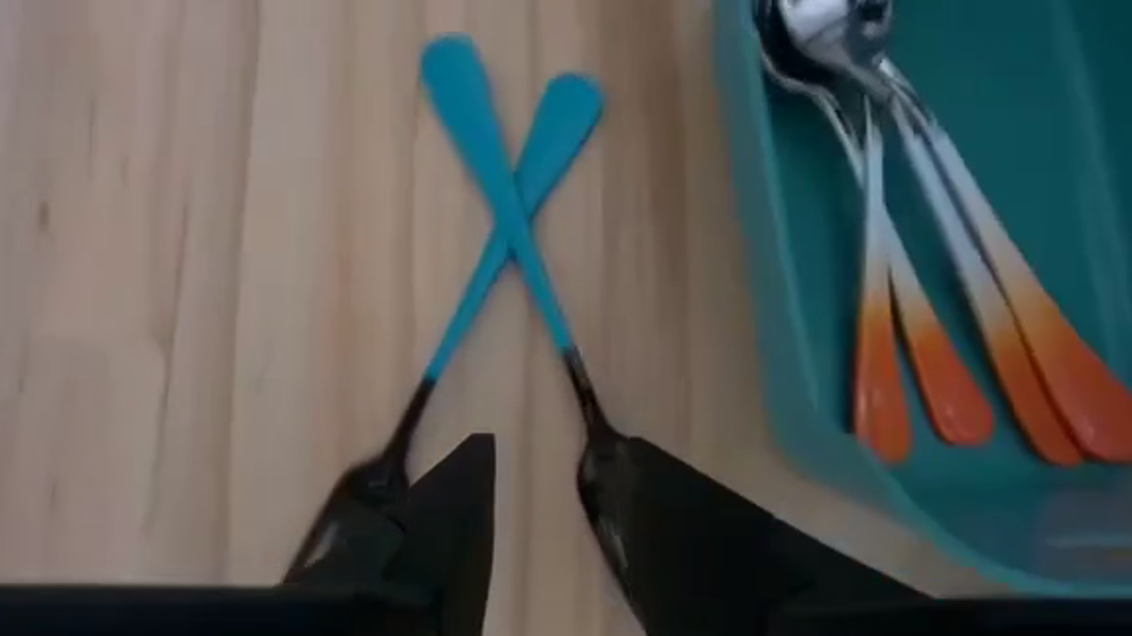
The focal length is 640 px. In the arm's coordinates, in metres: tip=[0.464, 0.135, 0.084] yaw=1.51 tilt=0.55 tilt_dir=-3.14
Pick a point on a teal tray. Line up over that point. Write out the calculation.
Teal tray: pixel (1012, 62)
Going straight down, the gripper lands at: (554, 479)
Gap right in the picture ~ 0.158 m
Gap up in the picture ~ 0.138 m
Picture right, in the arm's axes = (cos(yaw), sin(yaw)) = (cos(1.51), sin(1.51)) = (0.061, 0.998)
Picture up, in the arm's axes = (-sin(yaw), cos(yaw)) = (-0.998, 0.061)
Move = gap right * picture right + gap up * picture up = 0.158 * (0.061, 0.998) + 0.138 * (-0.998, 0.061) = (-0.128, 0.166) m
Target = tip + move = (0.464, 0.135) + (-0.128, 0.166) = (0.336, 0.301) m
Distance to move = sqrt((-0.128)**2 + 0.166**2) = 0.210 m
Lined up already (within 0.02 m)? 0.210 >= 0.02, so no
